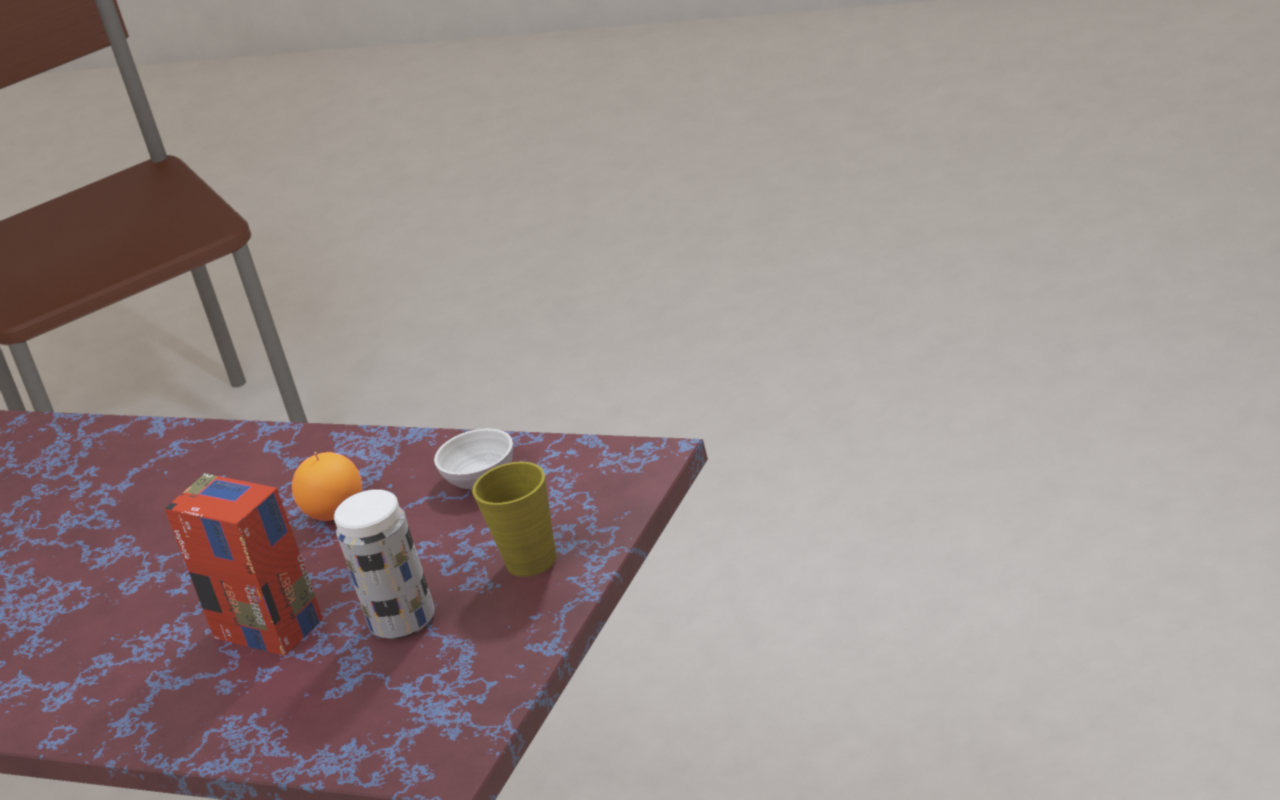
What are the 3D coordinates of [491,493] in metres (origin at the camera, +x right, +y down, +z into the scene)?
(-0.151, 0.095, 2.602)

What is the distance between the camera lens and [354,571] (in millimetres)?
2518

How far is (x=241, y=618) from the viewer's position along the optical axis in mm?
2577

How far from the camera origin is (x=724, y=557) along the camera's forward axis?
3822 mm

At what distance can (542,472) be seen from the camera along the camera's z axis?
257.3cm

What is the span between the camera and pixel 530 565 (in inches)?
101.96

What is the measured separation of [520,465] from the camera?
2598mm

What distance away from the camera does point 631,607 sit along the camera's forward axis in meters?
3.766

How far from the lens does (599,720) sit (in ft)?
11.665

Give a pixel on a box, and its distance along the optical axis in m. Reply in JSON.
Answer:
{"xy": [244, 563], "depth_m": 2.519}

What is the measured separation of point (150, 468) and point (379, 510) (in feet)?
1.809

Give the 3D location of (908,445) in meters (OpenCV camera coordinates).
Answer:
(0.416, 0.071, 3.968)

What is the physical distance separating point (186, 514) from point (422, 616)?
254 millimetres

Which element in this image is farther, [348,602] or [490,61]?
[490,61]

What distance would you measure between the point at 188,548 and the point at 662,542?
1419 millimetres

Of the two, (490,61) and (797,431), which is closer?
(797,431)

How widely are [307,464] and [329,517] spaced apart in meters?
0.062

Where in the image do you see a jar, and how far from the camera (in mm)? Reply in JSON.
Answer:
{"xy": [384, 564], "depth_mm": 2503}

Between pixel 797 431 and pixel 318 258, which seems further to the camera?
pixel 318 258
